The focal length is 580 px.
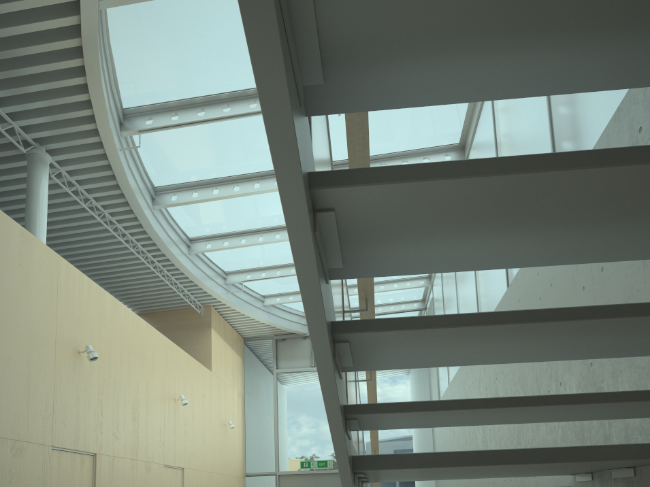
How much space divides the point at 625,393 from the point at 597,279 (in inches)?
72.3

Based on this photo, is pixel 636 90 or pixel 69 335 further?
pixel 69 335

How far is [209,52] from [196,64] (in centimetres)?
23

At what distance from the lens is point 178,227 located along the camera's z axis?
9.99 meters

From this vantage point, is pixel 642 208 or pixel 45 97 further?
pixel 45 97

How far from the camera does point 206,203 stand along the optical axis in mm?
9413

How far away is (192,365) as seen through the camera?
1050cm

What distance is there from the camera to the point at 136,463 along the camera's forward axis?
7453mm

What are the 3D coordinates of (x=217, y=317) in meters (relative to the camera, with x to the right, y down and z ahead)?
(-2.33, 1.56, 12.65)

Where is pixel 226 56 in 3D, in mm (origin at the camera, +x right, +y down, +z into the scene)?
(-1006, -1822, 6728)

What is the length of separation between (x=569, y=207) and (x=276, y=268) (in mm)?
10800

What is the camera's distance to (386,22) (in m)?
1.09

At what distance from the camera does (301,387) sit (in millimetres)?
14337

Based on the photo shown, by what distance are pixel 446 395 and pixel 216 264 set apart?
5125 millimetres

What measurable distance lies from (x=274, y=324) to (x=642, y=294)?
11.3 m

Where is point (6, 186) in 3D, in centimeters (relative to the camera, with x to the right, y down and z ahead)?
(-382, -64, 747)

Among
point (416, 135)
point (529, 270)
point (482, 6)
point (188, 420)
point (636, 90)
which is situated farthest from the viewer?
point (188, 420)

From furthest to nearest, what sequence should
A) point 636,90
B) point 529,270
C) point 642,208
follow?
point 529,270
point 636,90
point 642,208

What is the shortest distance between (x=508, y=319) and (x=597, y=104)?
2782 mm

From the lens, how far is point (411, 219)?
1360mm

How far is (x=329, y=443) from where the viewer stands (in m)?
13.7

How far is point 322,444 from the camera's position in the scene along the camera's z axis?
13673mm
